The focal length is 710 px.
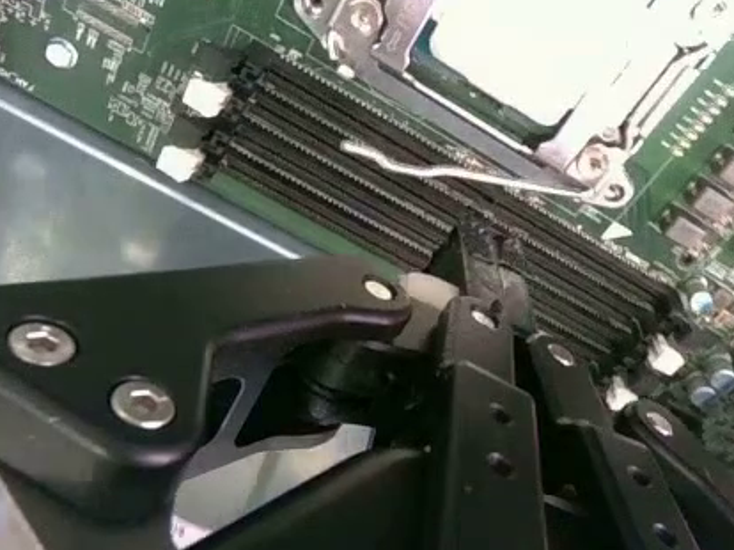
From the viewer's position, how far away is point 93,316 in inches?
3.14

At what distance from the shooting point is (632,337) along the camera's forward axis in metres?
0.209

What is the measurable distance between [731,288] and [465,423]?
0.504 ft

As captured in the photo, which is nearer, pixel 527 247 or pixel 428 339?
pixel 428 339

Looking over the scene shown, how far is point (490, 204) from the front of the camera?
0.195 metres

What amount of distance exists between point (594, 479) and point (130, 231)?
157 mm

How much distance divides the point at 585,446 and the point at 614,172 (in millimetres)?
111

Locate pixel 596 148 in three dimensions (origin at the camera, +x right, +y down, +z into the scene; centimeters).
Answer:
(6.0, -3.3, 18.0)

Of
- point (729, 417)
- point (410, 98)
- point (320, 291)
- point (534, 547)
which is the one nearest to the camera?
point (534, 547)

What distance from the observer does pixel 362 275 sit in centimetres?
11.2

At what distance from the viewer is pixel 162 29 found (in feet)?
0.614

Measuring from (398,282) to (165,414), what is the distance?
5.3 centimetres

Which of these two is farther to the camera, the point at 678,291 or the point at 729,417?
the point at 729,417

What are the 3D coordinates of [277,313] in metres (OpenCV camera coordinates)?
(-0.012, 0.005, 0.094)

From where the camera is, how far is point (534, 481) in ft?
0.262

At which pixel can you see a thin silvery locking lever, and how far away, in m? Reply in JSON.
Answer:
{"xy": [429, 167], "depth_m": 0.194}

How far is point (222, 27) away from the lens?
7.26 inches

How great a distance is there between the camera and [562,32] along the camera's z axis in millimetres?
164
